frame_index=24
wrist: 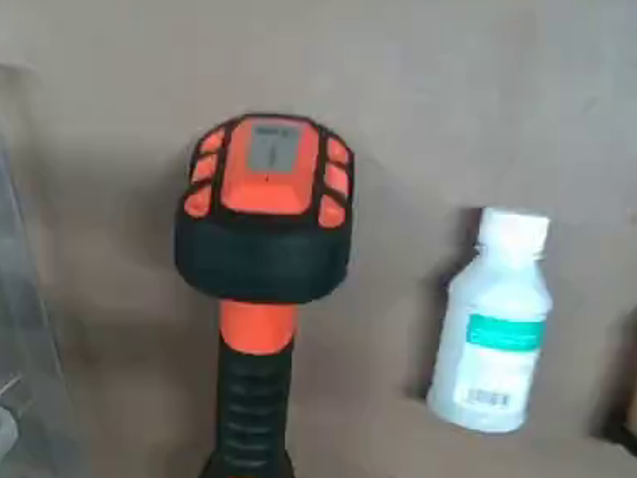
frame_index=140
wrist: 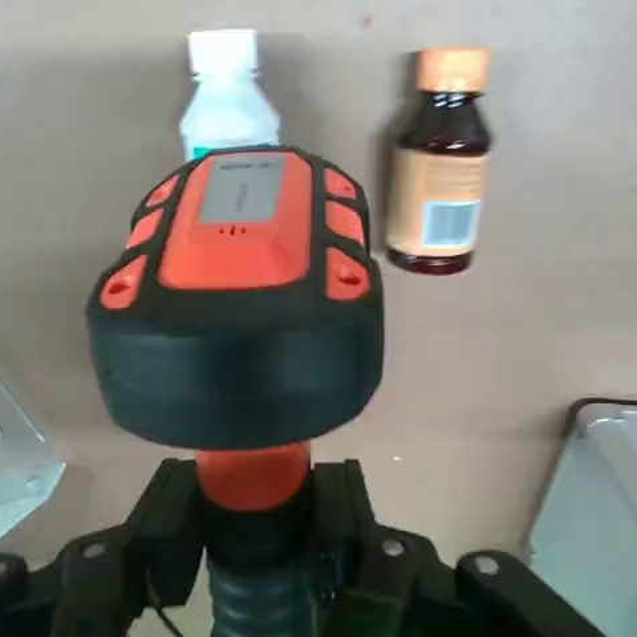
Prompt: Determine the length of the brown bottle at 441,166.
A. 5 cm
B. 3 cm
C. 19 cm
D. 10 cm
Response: D. 10 cm

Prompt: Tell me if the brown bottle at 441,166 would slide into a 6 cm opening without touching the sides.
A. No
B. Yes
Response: B. Yes

